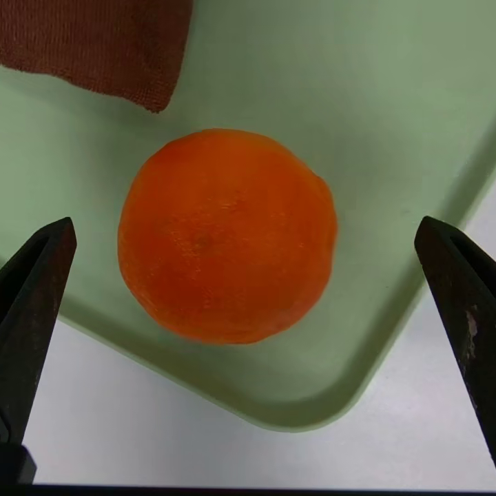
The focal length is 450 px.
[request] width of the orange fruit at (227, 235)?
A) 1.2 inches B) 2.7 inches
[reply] B)
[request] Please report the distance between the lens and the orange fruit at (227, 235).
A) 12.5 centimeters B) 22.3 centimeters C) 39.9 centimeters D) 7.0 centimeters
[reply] A)
